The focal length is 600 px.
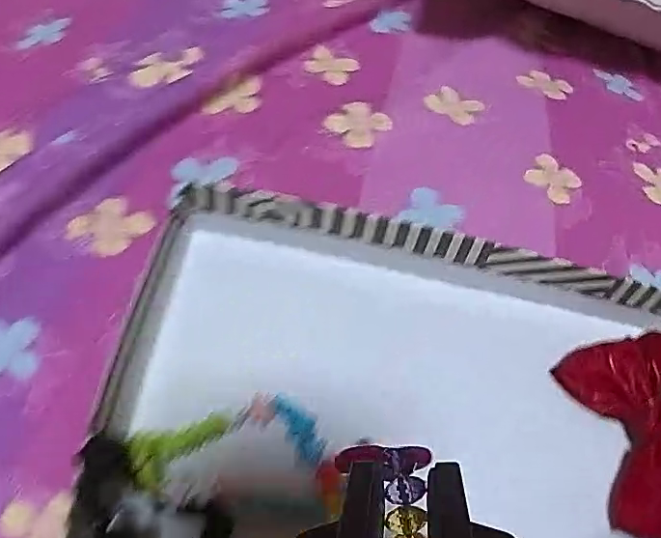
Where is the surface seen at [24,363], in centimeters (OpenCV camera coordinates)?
(-14.6, 4.1, 25.2)

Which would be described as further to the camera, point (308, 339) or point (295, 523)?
point (308, 339)

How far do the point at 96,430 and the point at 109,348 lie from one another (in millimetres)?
65

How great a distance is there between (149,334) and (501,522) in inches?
6.95

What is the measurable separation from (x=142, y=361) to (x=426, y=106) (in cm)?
24.5

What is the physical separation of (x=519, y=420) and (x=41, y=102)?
0.35 meters

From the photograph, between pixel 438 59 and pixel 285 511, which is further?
pixel 438 59

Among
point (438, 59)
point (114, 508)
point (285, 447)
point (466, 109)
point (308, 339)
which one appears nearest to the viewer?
point (114, 508)

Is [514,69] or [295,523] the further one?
[514,69]

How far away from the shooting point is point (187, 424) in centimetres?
24.2

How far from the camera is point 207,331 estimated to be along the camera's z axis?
0.27 meters

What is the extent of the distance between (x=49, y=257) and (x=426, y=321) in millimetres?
195

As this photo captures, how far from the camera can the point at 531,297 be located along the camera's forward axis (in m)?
0.30

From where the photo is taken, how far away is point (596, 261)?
1.079 feet

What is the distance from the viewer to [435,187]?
0.34 m

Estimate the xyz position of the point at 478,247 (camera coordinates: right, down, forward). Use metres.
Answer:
(0.070, -0.011, 0.277)

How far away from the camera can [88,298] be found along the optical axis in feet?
0.90

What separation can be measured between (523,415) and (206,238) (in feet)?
0.59

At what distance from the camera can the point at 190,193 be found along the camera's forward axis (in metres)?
0.28

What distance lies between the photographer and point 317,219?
0.28 m

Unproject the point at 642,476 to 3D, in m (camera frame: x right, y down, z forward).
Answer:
(0.143, 0.095, 0.235)

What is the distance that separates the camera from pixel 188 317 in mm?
272

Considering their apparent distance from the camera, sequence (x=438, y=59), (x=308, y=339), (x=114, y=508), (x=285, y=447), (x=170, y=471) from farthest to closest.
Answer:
(x=438, y=59), (x=308, y=339), (x=285, y=447), (x=170, y=471), (x=114, y=508)
